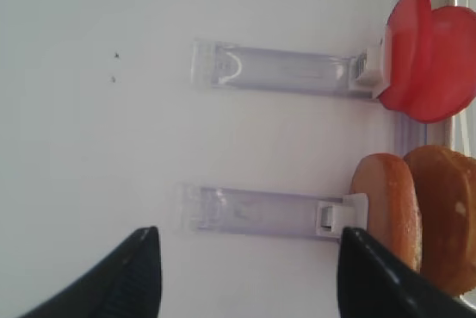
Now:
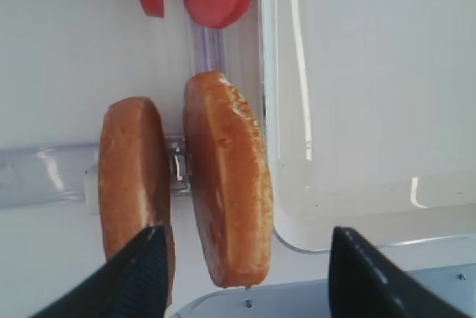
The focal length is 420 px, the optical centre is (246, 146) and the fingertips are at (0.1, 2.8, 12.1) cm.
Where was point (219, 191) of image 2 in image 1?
[461, 202]
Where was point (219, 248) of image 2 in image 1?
[451, 255]
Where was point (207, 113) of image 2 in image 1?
[447, 157]
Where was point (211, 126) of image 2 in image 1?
[452, 164]
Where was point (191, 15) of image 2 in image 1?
[412, 114]
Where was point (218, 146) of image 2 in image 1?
[462, 173]
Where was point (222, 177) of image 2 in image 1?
[467, 190]
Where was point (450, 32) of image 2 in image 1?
out of view
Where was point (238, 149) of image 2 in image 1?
out of view
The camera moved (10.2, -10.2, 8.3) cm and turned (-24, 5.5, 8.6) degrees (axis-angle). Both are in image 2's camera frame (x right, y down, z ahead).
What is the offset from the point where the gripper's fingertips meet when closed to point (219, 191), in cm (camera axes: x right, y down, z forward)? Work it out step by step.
In image 1: (461, 202)
Lens distortion: small
Without the rotation = (461, 202) rotated by (24, -5.5, -8.6) degrees = (413, -6)
Parallax in y = -6 − 191 = -197 px
Pixels from centre = -6 − 146 = -152 px
Depth = (focal length × move down − pixels from centre × move ahead) ÷ parallax = (420 × (-10.2) − (-152) × 8.3) ÷ (-197) = (-4284 − (-1261.6)) ÷ (-197) = -3022.4 ÷ (-197) = 15.3 cm
Right of the camera = (x − centre x) × depth ÷ focal length = (219 − 246) × 15.3 ÷ 420 = -1.0 cm
Down from the camera = (y − centre y) × depth ÷ focal length = (191 − 146) × 15.3 ÷ 420 = 1.6 cm
From the fingertips = (right, down, depth) − fingertips = (-1.0, 1.6, 15.3) − (0.1, 2.8, 12.1) = (-1.1, -1.2, 3.2) cm
Is that point where the fingertips would close? no
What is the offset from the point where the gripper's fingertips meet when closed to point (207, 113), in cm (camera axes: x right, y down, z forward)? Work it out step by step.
In image 1: (447, 157)
Lens distortion: small
Without the rotation = (447, 157) rotated by (24, -5.5, -8.6) degrees = (401, -54)
Parallax in x = 401 − 207 = 194 px
Pixels from centre = 401 − 246 = 155 px
Depth = (focal length × move right − pixels from centre × move ahead) ÷ parallax = (420 × 10.2 − 155 × 8.3) ÷ 194 = (4284 − 1286.5) ÷ 194 = 2997.5 ÷ 194 = 15.5 cm
Right of the camera = (x − centre x) × depth ÷ focal length = (207 − 246) × 15.5 ÷ 420 = -1.4 cm
Down from the camera = (y − centre y) × depth ÷ focal length = (113 − 146) × 15.5 ÷ 420 = -1.2 cm
From the fingertips = (right, down, depth) − fingertips = (-1.4, -1.2, 15.5) − (0.1, 2.8, 12.1) = (-1.5, -4.0, 3.4) cm
Is that point where the fingertips would close? no
